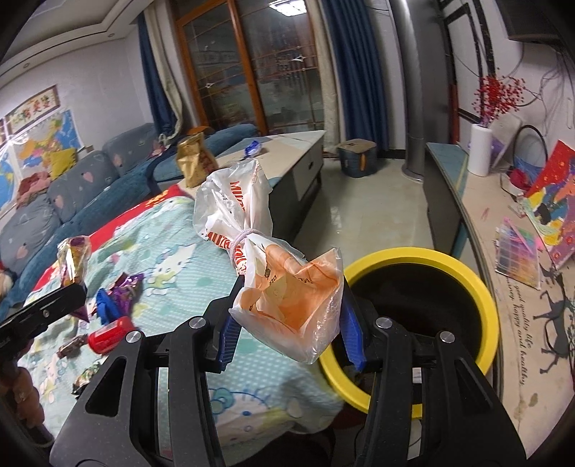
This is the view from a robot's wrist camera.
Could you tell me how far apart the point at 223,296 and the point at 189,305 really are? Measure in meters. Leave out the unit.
0.050
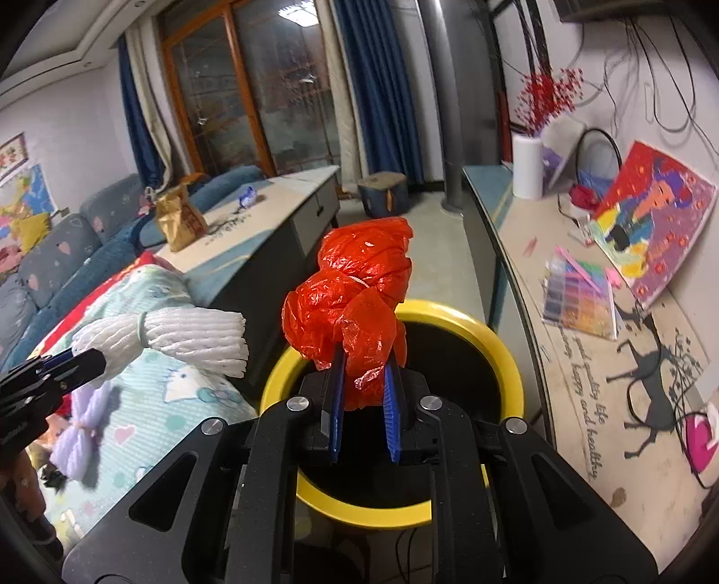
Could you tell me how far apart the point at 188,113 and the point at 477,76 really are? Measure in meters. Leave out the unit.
2.586
